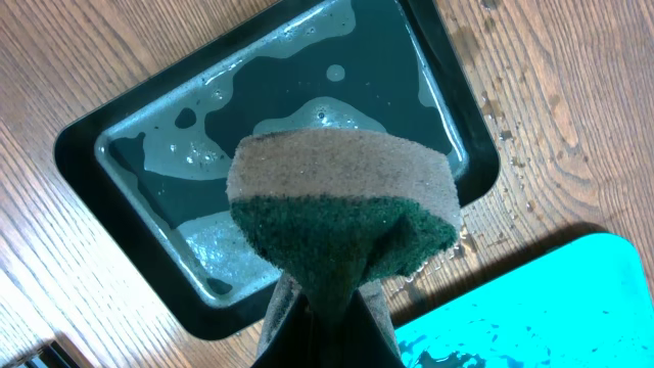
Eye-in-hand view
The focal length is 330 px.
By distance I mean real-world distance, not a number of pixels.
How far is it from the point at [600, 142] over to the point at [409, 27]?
20.2 centimeters
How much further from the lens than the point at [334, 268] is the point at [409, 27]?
17.5 centimeters
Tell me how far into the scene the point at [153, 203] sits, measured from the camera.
26.2 centimeters
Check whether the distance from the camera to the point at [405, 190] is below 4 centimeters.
no
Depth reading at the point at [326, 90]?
25.6 centimeters
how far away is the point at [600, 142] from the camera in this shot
29.1 centimeters
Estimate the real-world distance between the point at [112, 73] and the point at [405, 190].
25.8 centimeters
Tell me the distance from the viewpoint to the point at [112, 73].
24.3 centimeters
